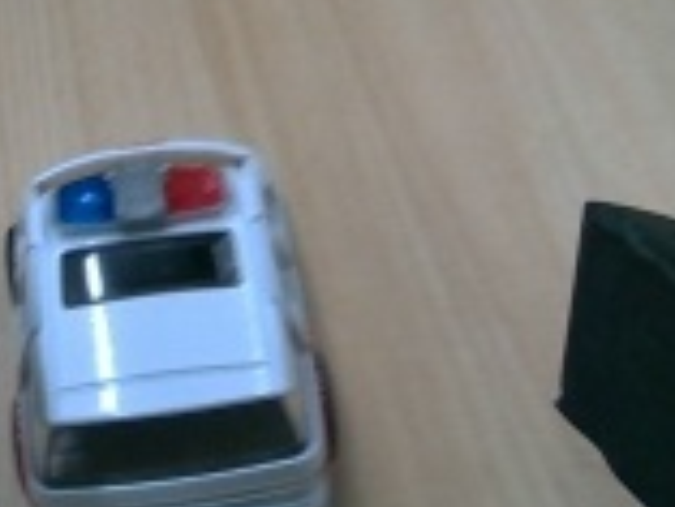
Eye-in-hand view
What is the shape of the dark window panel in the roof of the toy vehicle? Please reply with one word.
Rectangular
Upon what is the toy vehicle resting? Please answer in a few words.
On a wood-grain surface
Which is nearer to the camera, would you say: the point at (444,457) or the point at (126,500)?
the point at (126,500)
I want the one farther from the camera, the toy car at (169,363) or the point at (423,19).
the point at (423,19)
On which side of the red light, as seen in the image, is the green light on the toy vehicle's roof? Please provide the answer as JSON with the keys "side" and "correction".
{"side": "left", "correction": "The light to the left of the red one is blue, not green."}
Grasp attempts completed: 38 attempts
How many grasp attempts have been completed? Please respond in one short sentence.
A total of 38 grasp attempts have been completed.
